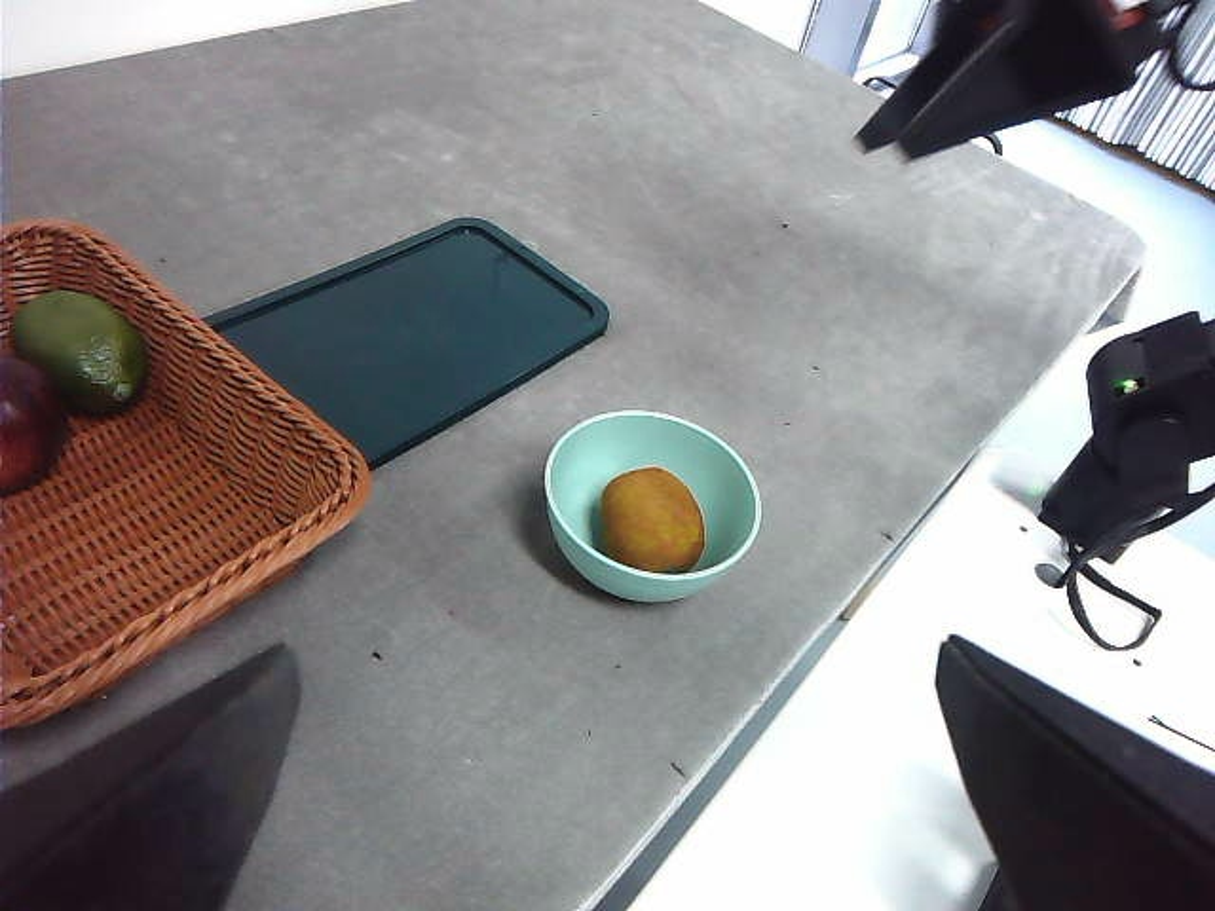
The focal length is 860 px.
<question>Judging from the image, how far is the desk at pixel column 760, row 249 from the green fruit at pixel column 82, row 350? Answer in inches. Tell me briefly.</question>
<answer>Around 20.5 in.</answer>
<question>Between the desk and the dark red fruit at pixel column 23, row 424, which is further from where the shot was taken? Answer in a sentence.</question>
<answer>That's the desk.</answer>
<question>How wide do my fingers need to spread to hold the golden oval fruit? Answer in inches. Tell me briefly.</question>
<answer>2.2 in or so.</answer>
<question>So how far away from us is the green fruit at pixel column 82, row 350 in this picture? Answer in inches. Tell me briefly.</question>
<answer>17.7 in from the camera.</answer>
